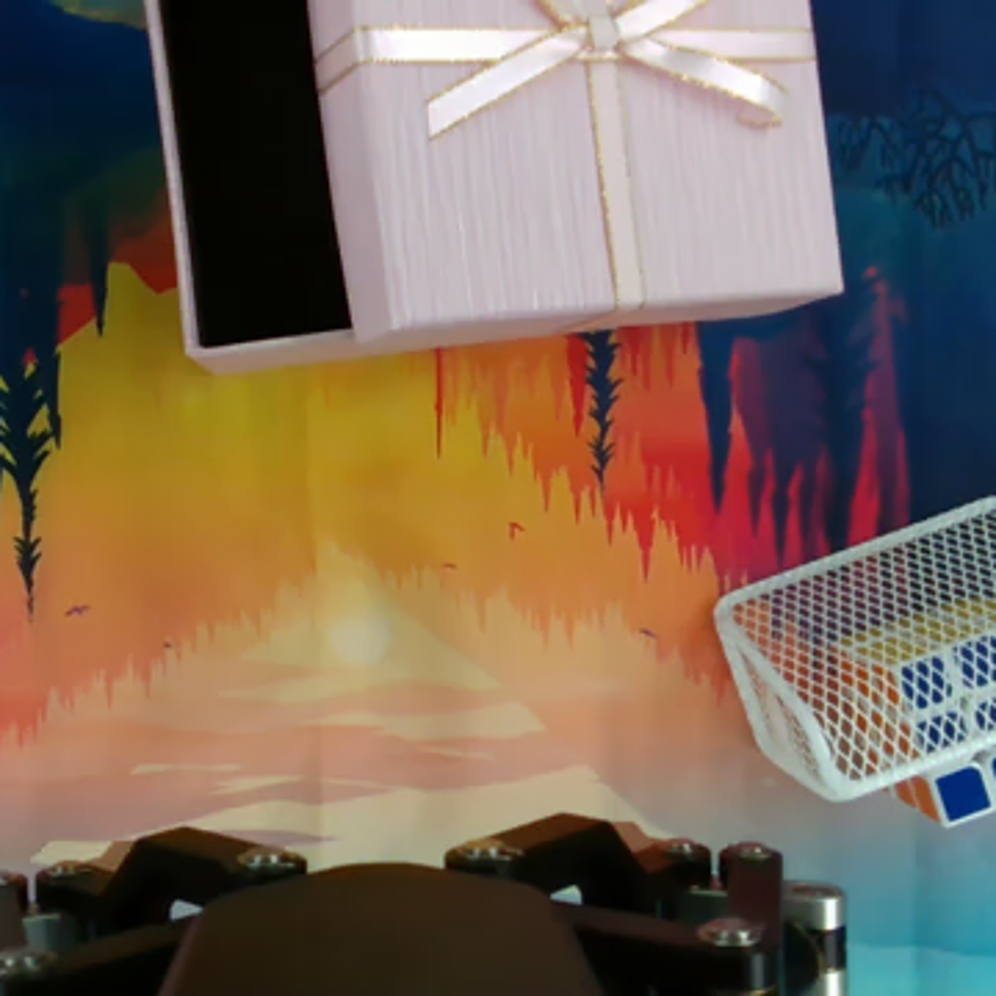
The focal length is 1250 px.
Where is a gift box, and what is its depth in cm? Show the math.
Pixel: (543, 175)
Edges: (172, 187), (819, 121)
Size in pixels = sqrt((819 - 172)**2 + (187 - 121)**2) = 650 px
True size ~ 19.8 cm
Distance from the camera = focal length * true size / size in pixels = 1250 * 19.8 / 650 = 38.1 cm
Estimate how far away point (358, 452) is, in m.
0.442
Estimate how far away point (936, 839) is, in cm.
44.8
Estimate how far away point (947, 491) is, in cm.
44.5
